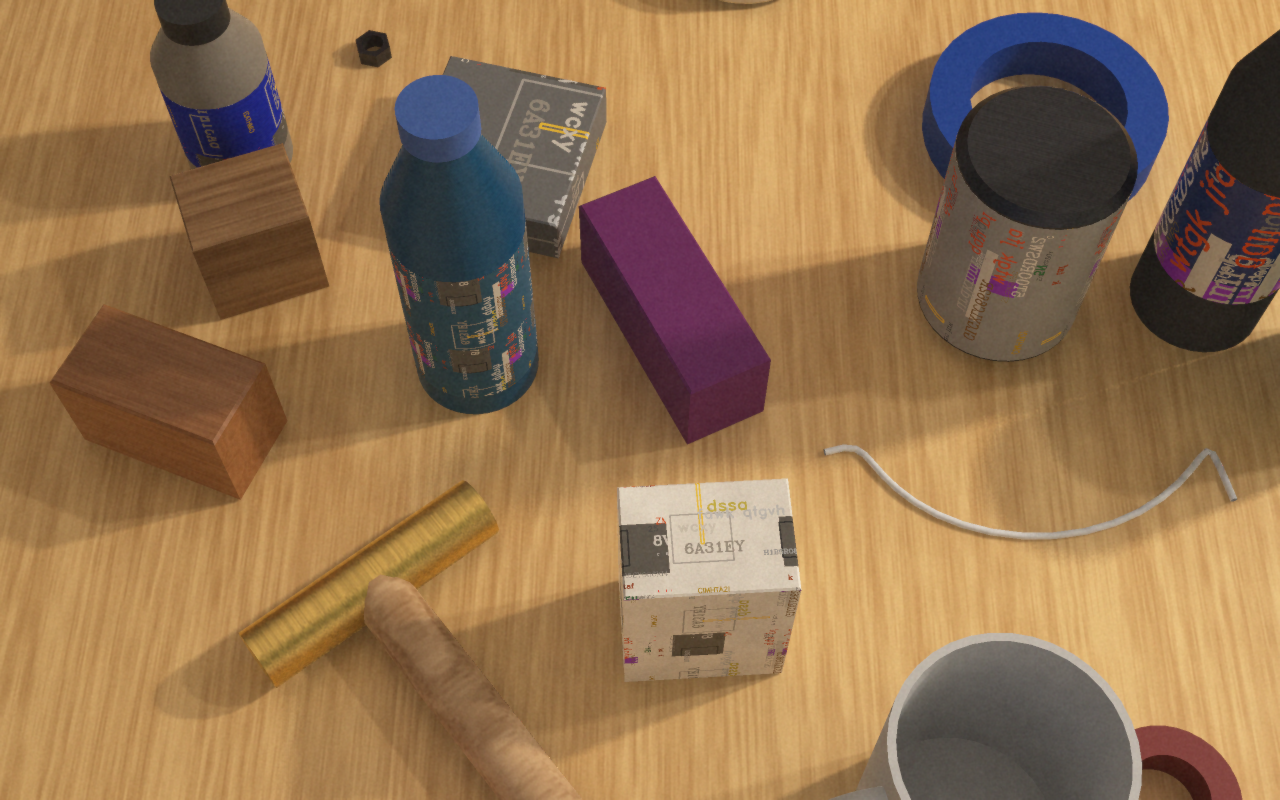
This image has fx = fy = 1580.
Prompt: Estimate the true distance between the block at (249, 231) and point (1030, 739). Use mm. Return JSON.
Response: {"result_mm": 386}

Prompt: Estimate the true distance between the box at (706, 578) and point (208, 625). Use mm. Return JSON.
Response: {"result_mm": 221}

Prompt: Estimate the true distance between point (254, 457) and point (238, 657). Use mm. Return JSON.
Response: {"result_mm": 87}

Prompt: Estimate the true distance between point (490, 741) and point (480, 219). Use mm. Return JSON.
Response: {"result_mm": 199}

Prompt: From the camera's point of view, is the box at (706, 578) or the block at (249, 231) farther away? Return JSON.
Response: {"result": "block"}

